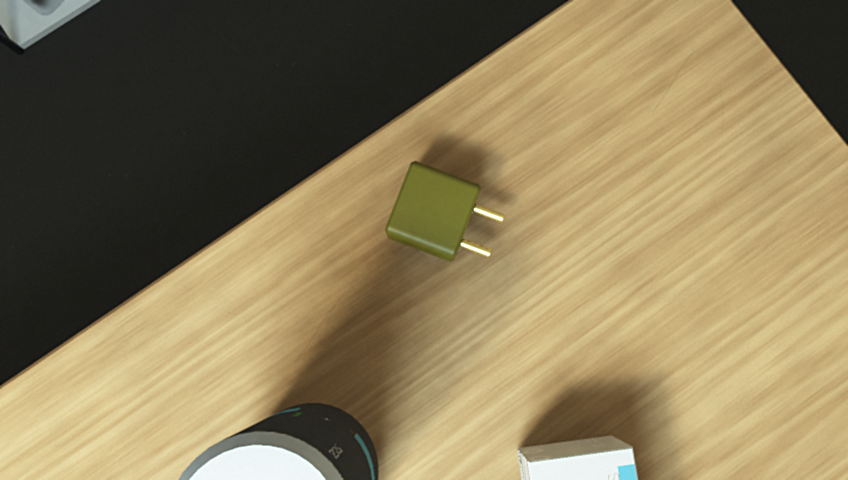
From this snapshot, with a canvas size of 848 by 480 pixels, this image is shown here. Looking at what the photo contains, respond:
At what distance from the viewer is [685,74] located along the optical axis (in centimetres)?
38.9

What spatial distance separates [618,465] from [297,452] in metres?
0.154

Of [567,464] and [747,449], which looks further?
[747,449]

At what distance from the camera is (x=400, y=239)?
358mm

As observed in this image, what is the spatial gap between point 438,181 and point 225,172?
3.230 ft

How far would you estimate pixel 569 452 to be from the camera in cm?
33.2

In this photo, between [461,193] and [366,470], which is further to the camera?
[461,193]

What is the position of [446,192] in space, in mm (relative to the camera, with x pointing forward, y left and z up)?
(355, -11, 23)

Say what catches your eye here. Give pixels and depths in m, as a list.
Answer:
- charger (436, 212): 0.354 m

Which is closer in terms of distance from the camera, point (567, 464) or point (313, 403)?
point (567, 464)

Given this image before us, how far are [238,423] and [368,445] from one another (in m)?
0.072

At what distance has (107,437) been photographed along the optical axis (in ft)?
1.198

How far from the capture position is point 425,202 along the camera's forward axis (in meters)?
0.355

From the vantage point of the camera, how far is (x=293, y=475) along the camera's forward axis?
0.244 meters

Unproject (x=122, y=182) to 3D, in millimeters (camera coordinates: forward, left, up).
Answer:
(1268, 527, 101)

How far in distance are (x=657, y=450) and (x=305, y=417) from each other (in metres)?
0.180

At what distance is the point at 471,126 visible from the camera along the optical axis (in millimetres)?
386

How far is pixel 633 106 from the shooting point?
38.7 cm
